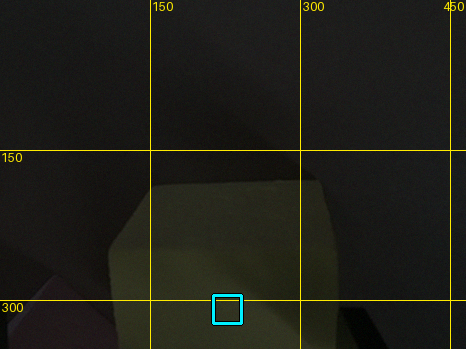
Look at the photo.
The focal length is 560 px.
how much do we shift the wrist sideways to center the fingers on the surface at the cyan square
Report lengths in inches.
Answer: 0.6 inches to the right.
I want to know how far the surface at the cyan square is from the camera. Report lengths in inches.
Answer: 6.1 inches.
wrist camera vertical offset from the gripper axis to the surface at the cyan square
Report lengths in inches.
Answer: 0.5 inches up.
